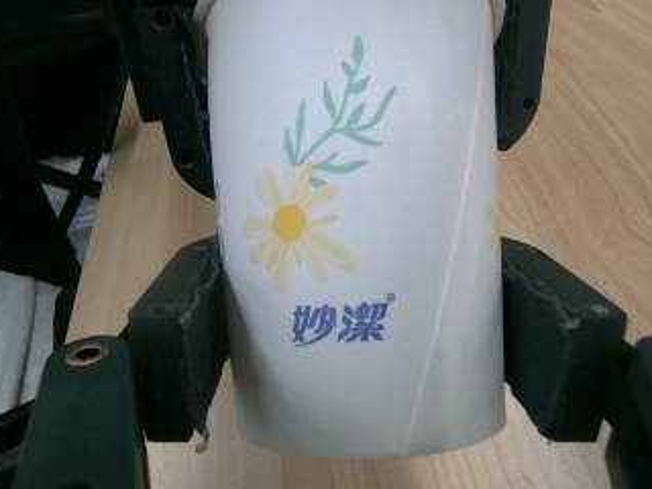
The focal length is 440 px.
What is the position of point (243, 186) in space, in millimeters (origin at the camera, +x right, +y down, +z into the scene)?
(-13, -9, 72)

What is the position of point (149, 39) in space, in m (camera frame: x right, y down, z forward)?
(-0.035, -0.041, 0.088)

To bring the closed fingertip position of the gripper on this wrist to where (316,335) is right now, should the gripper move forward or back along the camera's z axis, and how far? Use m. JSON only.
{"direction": "back", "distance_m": 0.042}

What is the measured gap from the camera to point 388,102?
0.065 meters

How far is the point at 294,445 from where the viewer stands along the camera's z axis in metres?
0.074

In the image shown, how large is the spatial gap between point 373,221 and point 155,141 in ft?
1.082

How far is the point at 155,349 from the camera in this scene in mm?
65

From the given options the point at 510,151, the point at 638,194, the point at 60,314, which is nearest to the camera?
the point at 638,194

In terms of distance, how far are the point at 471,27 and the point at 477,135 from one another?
0.055ft

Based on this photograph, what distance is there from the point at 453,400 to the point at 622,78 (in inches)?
12.36

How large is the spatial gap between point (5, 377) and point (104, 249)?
0.092 m

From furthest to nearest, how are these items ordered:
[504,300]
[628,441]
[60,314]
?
[60,314] → [504,300] → [628,441]

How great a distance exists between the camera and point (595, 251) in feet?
0.711

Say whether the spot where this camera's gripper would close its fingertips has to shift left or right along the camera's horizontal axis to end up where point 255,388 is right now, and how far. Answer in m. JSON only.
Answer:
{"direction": "left", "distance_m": 0.019}

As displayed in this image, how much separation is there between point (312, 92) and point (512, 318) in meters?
0.053

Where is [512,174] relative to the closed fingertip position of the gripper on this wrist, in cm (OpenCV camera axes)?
(10.1, -4.9, 14.6)

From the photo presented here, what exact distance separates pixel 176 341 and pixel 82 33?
0.305 metres

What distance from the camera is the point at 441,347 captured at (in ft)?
0.230

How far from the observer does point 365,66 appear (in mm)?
64

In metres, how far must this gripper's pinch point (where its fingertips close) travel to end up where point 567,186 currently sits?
0.188

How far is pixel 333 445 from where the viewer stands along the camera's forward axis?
0.072m

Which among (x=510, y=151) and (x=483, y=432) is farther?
(x=510, y=151)

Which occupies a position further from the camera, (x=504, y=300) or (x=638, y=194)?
(x=638, y=194)

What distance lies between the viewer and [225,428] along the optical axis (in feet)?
0.639

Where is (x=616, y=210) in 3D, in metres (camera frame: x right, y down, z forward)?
(0.149, -0.017, 0.229)

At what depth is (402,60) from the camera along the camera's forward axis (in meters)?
0.064

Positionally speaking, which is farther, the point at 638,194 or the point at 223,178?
the point at 638,194
